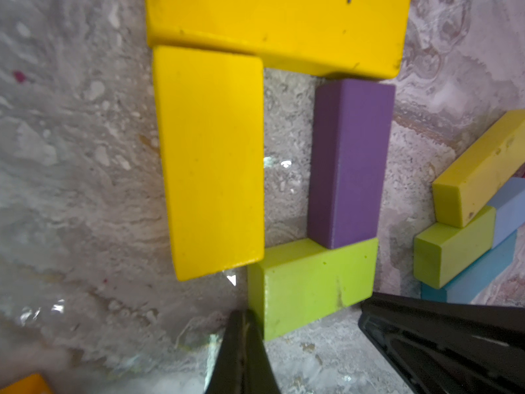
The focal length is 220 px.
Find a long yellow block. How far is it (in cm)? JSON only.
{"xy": [208, 84], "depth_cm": 5.9}
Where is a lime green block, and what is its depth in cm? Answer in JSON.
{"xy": [307, 281], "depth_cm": 8.8}
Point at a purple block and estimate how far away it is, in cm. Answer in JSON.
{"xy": [353, 103], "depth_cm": 8.0}
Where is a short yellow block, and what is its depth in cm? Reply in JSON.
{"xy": [324, 37], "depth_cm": 7.0}
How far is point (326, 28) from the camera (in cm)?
6.9
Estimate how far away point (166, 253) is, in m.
0.08
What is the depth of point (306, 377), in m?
0.12
